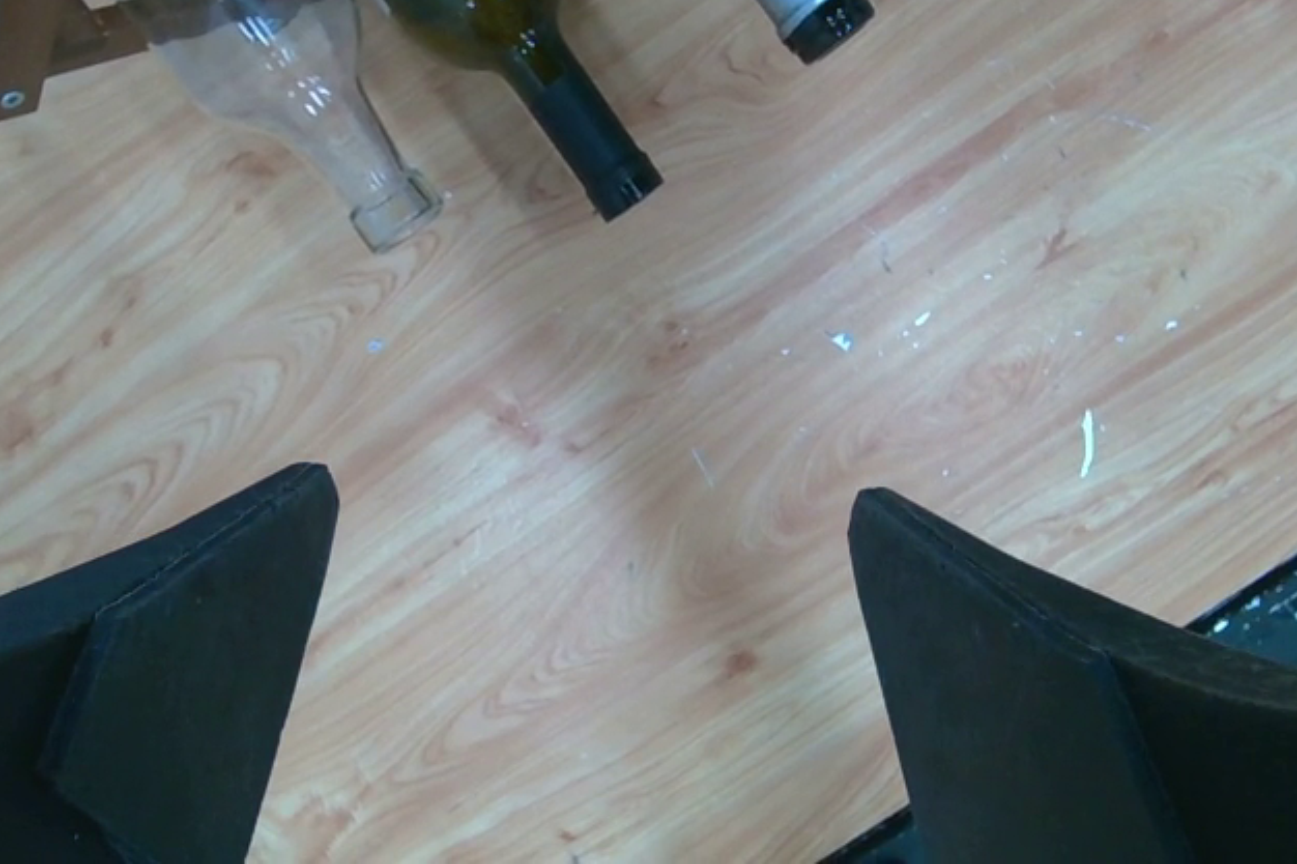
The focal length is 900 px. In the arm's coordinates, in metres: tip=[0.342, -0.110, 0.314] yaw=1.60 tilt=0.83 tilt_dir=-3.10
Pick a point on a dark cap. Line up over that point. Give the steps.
Dark cap: pixel (842, 15)
Going straight down, the gripper lands at: (602, 384)
Gap right in the image: about 0.073 m
Gap up in the image: about 0.125 m
Image right, in the arm's axes = (cos(yaw), sin(yaw)) = (cos(1.60), sin(1.60)) = (-0.029, 1.000)
Image up, in the arm's axes = (-sin(yaw), cos(yaw)) = (-1.000, -0.029)
Move = gap right * image right + gap up * image up = 0.073 * (-0.029, 1.000) + 0.125 * (-1.000, -0.029) = (-0.127, 0.069) m
New position = tip + move = (0.342, -0.110) + (-0.127, 0.069) = (0.215, -0.041) m
Length of the move = sqrt((-0.127)^2 + 0.069^2) = 0.145 m
Lined up already (within 0.02 m)? 0.145 >= 0.02, so no
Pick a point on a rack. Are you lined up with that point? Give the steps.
Rack: pixel (30, 34)
Going straight down, the gripper lands at: (602, 384)
Gap right in the image: about -0.168 m
Gap up in the image: about 0.110 m
Image right, in the arm's axes = (cos(yaw), sin(yaw)) = (cos(1.60), sin(1.60)) = (-0.029, 1.000)
Image up, in the arm's axes = (-sin(yaw), cos(yaw)) = (-1.000, -0.029)
Move = gap right * image right + gap up * image up = -0.168 * (-0.029, 1.000) + 0.110 * (-1.000, -0.029) = (-0.105, -0.171) m
New position = tip + move = (0.342, -0.110) + (-0.105, -0.171) = (0.237, -0.281) m
Length of the move = sqrt((-0.105)^2 + (-0.171)^2) = 0.201 m
Lined up (within 0.02 m)? 0.201 >= 0.02, so no
